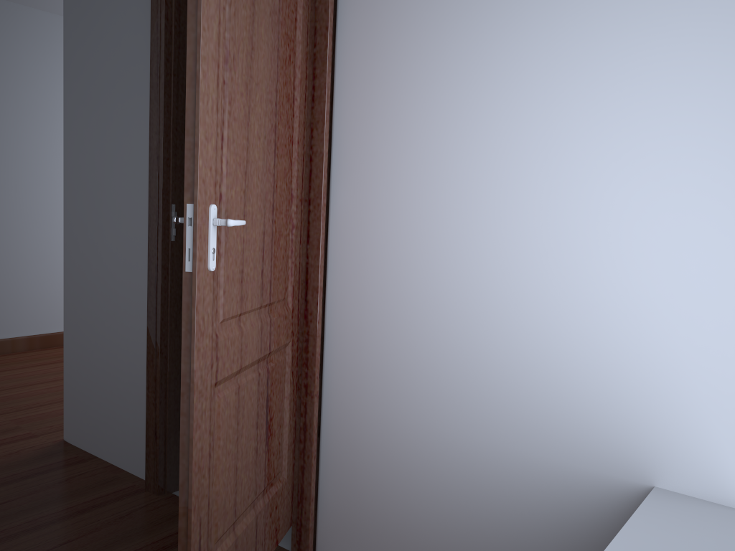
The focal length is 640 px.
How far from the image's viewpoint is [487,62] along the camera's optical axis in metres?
1.58

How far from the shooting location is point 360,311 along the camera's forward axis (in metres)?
1.87

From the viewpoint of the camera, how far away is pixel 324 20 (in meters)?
1.83

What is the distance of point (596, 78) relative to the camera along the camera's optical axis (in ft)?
4.68

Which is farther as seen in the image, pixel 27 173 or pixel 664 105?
pixel 27 173

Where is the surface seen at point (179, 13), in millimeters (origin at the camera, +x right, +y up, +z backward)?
(-683, 955, -2317)

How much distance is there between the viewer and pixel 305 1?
1.81 meters

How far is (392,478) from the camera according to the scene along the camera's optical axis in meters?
1.82

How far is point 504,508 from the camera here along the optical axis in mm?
1615

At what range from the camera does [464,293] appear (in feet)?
5.43

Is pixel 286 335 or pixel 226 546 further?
pixel 286 335

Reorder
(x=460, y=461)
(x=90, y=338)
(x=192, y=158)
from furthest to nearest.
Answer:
(x=90, y=338)
(x=460, y=461)
(x=192, y=158)

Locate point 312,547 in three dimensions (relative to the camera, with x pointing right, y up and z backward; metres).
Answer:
(-0.17, -0.85, -1.98)

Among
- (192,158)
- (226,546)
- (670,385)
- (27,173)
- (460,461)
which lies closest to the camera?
(192,158)

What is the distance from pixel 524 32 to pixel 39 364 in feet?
13.1

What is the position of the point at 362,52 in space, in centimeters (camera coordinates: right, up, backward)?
(-1, 64, -182)

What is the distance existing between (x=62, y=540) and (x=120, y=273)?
3.36ft

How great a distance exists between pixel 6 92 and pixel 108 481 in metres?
3.18

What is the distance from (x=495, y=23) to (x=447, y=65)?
157 mm

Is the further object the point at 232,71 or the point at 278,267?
the point at 278,267

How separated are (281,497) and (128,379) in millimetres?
1068

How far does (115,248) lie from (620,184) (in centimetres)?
202

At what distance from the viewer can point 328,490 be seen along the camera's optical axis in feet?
6.49
